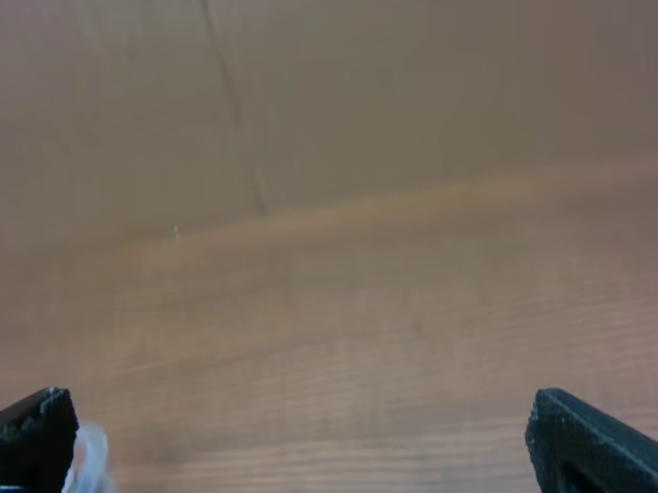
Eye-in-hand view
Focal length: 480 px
Say whether the spot at pixel (496, 343) is located less than 0.6 meters from the camera that shot this.
Yes
Depth check: is the spot at pixel (576, 414) in front of the spot at pixel (620, 38) from the camera's point of view?
Yes
The spot at pixel (496, 343) is how far from the spot at pixel (576, 414) in metres?
It comes to 0.337 meters.
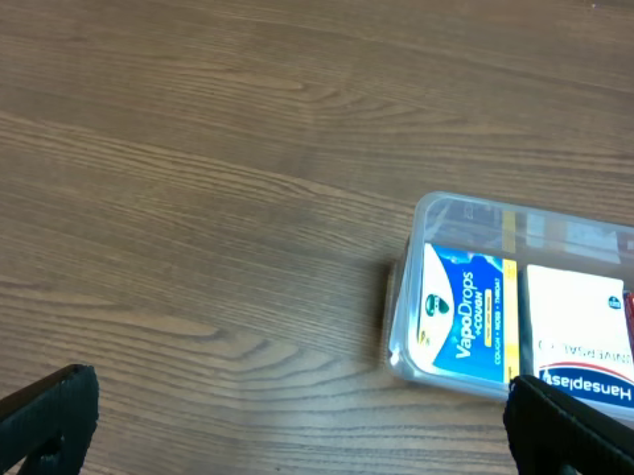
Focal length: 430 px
Say whether the spot at pixel (210, 447) is located less than 0.13 meters from the camera that shot this.
No
Depth check: is the spot at pixel (474, 93) in front of the spot at pixel (7, 284) from the camera's point of view?
No
The spot at pixel (394, 412) is how far from the spot at pixel (116, 389) in metres?
It comes to 0.221 meters.
